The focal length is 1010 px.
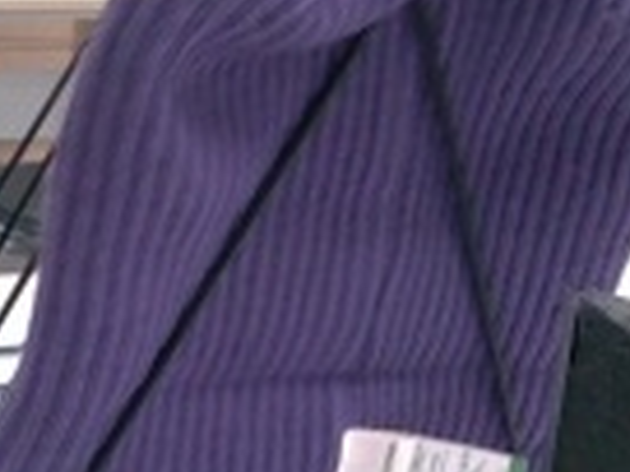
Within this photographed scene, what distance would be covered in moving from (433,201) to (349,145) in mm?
37

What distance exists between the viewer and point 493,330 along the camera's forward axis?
13.11 inches

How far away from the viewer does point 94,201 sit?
0.22 meters

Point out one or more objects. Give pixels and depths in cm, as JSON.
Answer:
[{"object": "small white label", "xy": [433, 469], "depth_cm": 33.1}]

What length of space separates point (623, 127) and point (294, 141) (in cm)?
10.1

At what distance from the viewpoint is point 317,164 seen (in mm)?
277

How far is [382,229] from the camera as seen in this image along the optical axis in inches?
11.77

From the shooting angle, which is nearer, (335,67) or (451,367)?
(335,67)

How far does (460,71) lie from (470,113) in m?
0.01

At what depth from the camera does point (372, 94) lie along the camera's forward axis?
277 millimetres

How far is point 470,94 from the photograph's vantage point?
11.68 inches

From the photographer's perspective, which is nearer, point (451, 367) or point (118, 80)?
point (118, 80)

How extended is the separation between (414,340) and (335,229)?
0.180 ft

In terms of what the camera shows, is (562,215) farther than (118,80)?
Yes

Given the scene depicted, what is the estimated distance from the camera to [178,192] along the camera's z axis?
0.23 meters

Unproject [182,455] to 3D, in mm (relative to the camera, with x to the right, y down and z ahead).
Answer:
(-39, 64, 291)

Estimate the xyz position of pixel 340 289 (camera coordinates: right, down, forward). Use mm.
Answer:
(6, 16, 299)

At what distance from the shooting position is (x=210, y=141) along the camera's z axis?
9.26 inches
